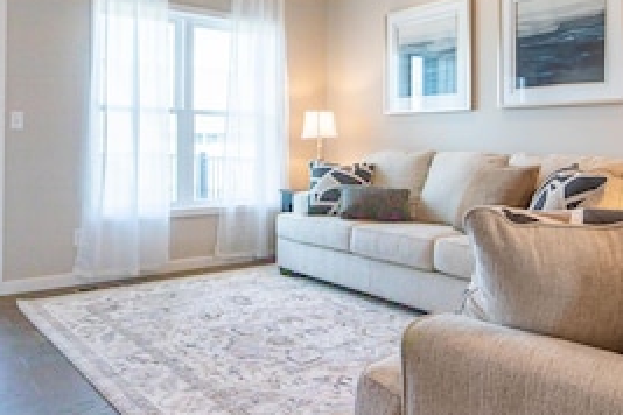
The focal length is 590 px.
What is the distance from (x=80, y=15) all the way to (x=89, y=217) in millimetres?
1400

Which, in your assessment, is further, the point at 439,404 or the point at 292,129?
the point at 292,129

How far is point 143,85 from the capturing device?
4152 mm

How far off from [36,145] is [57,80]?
460mm

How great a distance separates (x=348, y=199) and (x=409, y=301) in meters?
0.88

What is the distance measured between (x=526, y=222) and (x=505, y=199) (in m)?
2.51

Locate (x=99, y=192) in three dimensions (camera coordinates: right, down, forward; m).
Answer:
(-1.47, -0.13, 4.05)

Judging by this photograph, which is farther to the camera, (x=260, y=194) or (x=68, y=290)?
(x=260, y=194)

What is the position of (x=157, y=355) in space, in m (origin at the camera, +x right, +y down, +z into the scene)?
(-0.71, 0.66, 2.79)

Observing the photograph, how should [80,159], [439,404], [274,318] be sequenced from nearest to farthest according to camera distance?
[439,404] < [274,318] < [80,159]

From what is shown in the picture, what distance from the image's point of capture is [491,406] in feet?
3.73

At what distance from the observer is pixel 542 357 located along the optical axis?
110cm

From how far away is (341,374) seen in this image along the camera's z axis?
263 cm

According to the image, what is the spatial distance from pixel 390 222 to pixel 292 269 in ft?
2.85

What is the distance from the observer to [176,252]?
4595mm

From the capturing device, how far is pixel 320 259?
415 centimetres

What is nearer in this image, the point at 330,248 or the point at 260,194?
the point at 330,248

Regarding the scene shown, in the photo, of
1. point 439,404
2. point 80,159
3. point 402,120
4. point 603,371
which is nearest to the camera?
point 603,371

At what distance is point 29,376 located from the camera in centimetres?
256

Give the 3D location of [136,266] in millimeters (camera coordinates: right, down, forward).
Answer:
(-1250, 396, 4236)

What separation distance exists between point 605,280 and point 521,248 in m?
0.16

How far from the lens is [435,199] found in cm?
402

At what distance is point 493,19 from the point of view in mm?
4001
